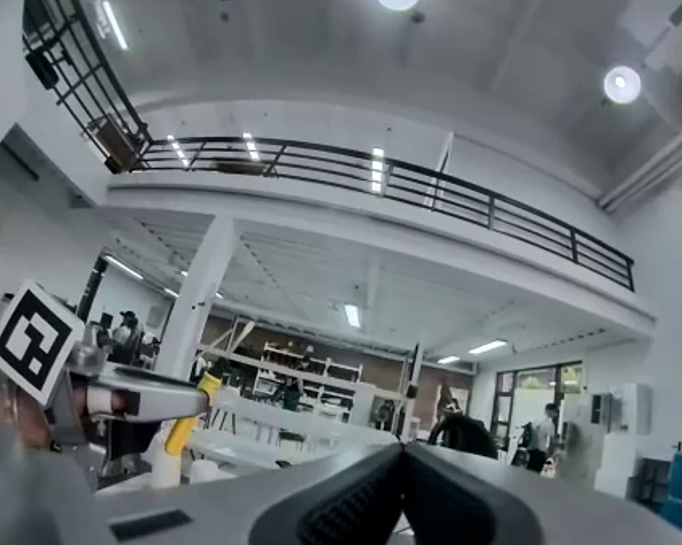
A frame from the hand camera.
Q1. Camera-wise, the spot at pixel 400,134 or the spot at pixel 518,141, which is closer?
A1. spot at pixel 518,141

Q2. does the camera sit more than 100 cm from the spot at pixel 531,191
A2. Yes

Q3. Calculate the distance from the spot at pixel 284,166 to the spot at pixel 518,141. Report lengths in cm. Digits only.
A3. 353

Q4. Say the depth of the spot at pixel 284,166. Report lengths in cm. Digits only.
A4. 318

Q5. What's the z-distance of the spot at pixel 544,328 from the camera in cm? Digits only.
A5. 308

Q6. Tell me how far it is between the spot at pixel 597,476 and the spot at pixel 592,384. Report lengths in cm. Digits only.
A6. 160

